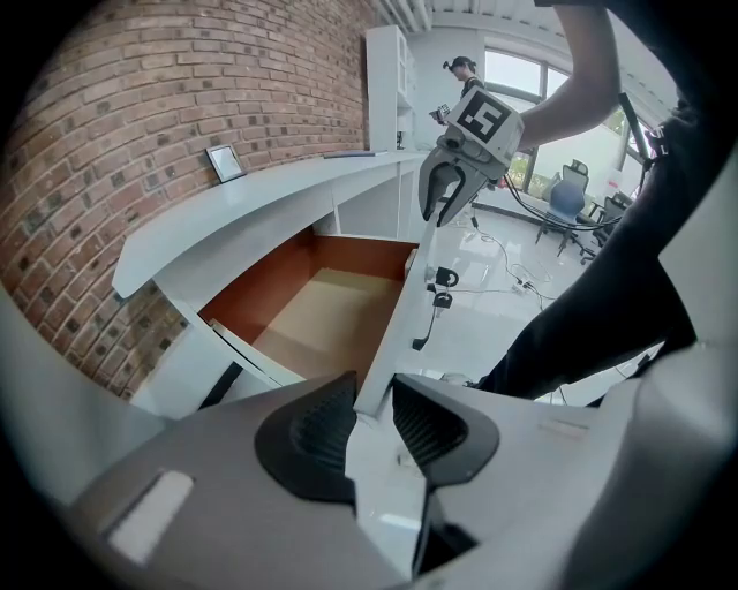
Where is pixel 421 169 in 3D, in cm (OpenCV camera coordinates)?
(7.9, -19.0, 23.6)

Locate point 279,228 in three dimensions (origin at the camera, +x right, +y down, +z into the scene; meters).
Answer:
(-0.136, -0.091, 0.231)

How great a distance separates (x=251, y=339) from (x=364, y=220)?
0.776 metres

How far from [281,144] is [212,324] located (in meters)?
0.910

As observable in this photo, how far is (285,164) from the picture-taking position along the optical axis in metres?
0.688

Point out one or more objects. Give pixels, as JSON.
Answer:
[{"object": "brick wall", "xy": [138, 127]}]

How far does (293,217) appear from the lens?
249 millimetres

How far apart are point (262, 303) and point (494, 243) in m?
1.928

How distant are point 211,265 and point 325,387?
190 mm

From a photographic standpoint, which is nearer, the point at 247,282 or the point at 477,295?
the point at 247,282

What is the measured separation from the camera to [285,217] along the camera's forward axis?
0.235 meters

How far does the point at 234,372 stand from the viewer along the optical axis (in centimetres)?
64.8

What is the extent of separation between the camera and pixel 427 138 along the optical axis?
157.3 cm

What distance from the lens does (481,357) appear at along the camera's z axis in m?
0.729

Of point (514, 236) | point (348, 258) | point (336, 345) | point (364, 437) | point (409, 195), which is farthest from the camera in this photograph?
point (514, 236)

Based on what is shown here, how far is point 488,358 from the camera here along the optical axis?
0.720m

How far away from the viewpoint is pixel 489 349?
754 mm

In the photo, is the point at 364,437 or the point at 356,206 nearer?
the point at 364,437
